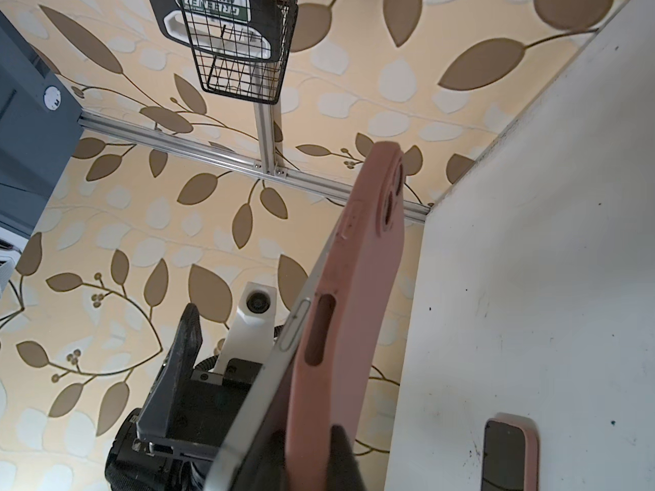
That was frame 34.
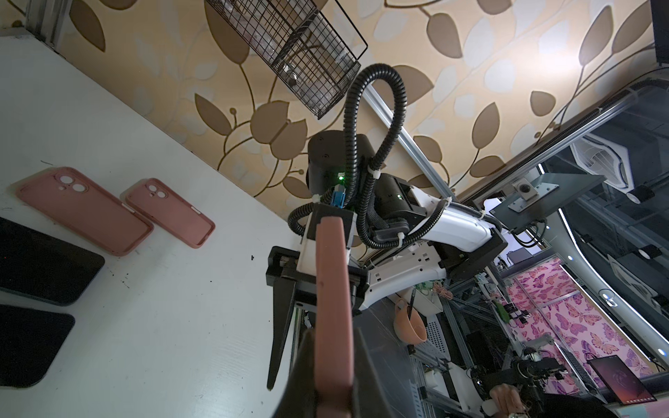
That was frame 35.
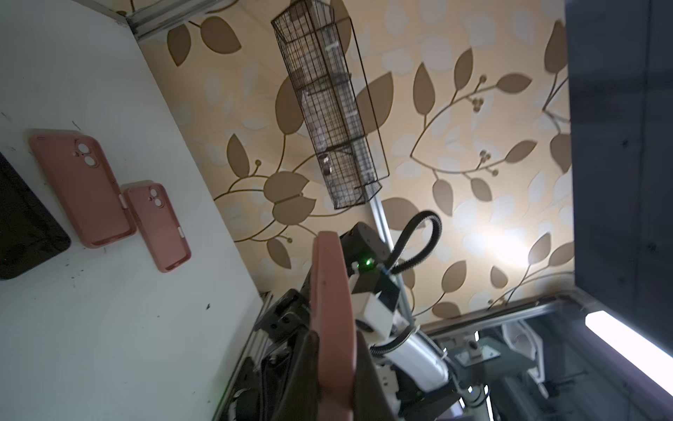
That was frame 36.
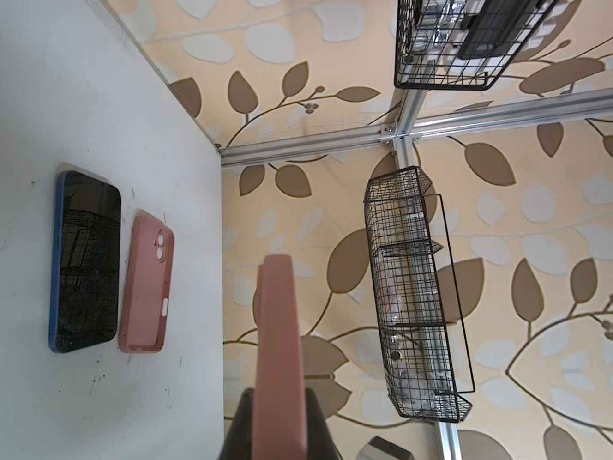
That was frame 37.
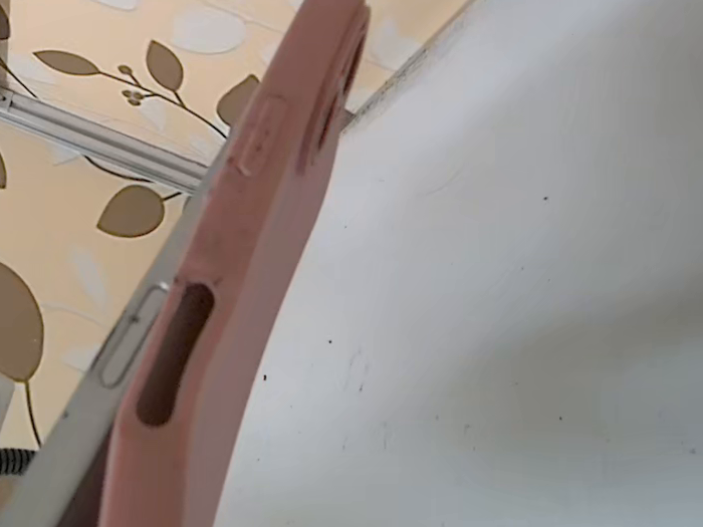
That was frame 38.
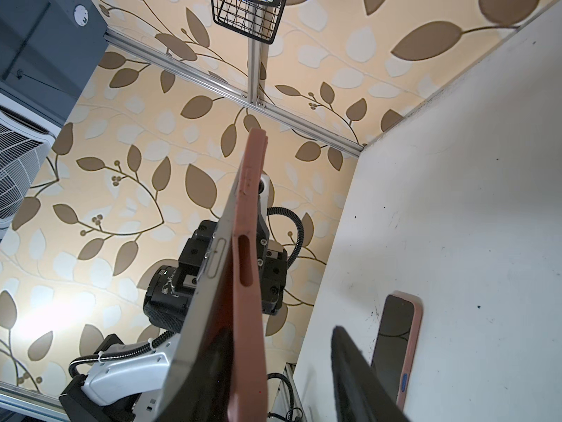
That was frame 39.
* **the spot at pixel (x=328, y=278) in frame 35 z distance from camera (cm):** 8.8
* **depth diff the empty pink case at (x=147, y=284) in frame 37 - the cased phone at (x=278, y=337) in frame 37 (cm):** 28.3
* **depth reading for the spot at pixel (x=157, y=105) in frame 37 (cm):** 43.2
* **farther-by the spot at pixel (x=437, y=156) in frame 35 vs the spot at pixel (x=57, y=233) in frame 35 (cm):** 35.0
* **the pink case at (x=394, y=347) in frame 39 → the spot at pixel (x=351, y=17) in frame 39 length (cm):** 54.5
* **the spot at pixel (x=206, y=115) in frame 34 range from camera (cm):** 77.6
